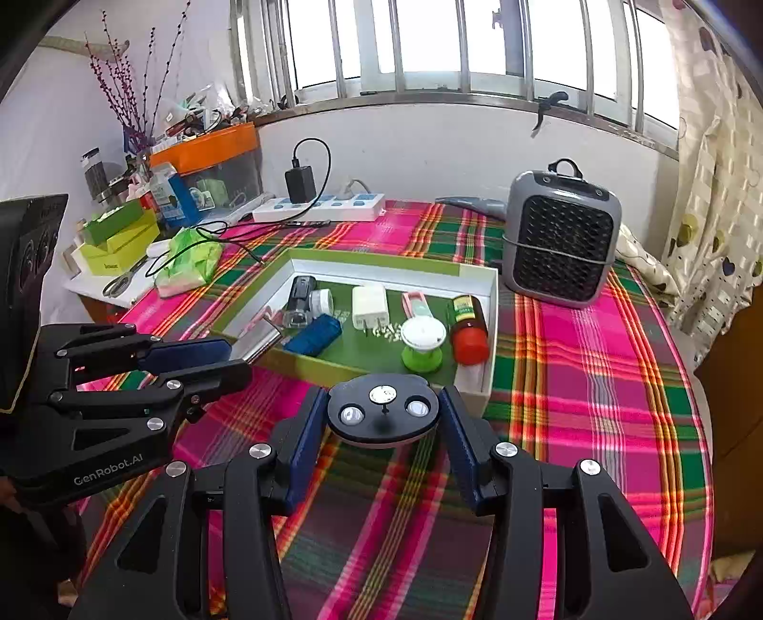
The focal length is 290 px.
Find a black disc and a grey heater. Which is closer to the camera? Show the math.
Black disc: at (387, 409), depth ≈ 10.7 cm
Grey heater: at (562, 222), depth ≈ 21.4 cm
Compare the depths: 10.7 < 21.4
Closer to the camera: black disc
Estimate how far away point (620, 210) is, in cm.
18.6
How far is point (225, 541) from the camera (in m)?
0.042
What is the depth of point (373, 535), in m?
0.139
